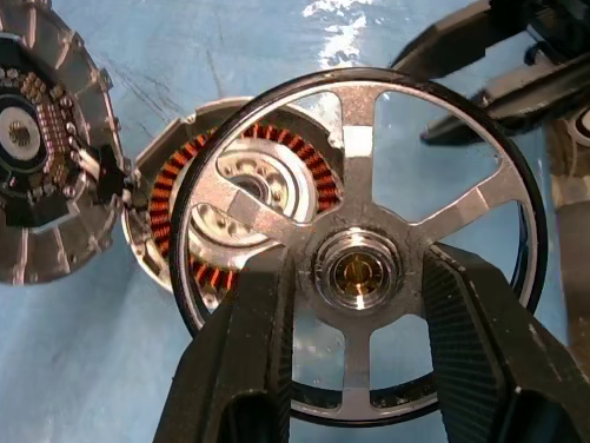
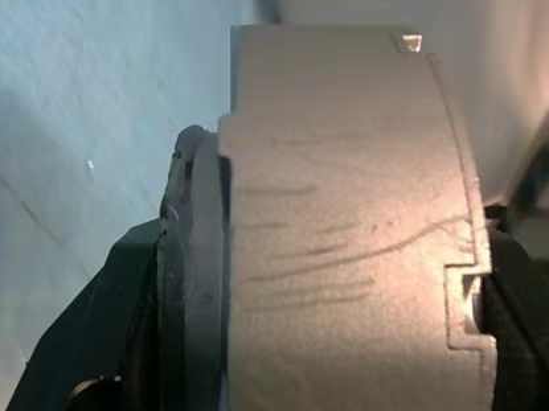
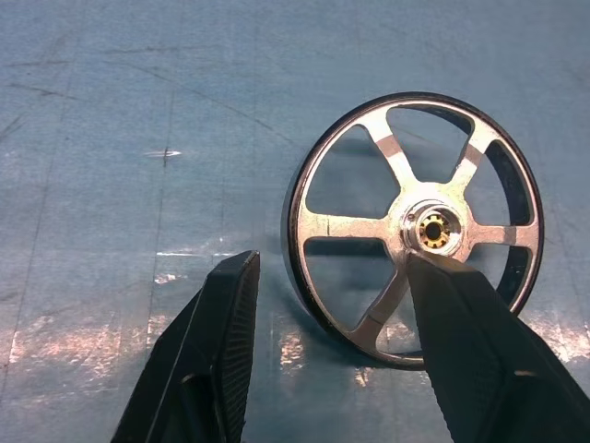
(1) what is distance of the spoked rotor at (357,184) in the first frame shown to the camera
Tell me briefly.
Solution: It's about 9.9 centimeters away.
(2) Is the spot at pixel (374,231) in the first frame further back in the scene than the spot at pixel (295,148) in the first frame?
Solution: Nope
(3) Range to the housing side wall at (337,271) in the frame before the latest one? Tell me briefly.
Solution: It's 6.6 centimeters away.
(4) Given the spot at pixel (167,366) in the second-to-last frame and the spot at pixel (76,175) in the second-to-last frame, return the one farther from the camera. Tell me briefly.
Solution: That would be the spot at pixel (76,175) in the second-to-last frame.
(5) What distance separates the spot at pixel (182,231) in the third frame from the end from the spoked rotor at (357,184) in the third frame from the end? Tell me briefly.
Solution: I get 4.5 centimeters.
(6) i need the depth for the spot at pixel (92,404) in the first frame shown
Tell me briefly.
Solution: About 18.6 centimeters.
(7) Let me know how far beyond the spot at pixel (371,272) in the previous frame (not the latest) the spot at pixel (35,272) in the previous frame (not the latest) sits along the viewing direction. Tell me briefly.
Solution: The spot at pixel (35,272) in the previous frame (not the latest) sits 8.7 centimeters further back.
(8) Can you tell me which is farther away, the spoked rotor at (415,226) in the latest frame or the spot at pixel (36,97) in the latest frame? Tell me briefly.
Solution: The spot at pixel (36,97) in the latest frame lies farther out.
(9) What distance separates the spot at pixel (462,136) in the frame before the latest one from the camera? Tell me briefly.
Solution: Looks like 7.6 centimeters.
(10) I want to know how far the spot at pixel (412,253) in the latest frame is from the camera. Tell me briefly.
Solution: It's about 9.8 centimeters away.
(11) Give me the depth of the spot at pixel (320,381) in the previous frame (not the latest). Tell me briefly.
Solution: That's 6.3 centimeters.
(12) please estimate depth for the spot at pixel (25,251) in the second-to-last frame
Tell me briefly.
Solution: It's about 14.9 centimeters away.
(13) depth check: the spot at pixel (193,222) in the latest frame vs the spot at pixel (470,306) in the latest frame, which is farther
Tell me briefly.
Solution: The spot at pixel (193,222) in the latest frame is more distant.
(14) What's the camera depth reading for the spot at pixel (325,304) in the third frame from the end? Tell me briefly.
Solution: About 9.8 centimeters.
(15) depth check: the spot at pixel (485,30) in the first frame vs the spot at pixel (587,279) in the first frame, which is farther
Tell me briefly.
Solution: Farther: the spot at pixel (587,279) in the first frame
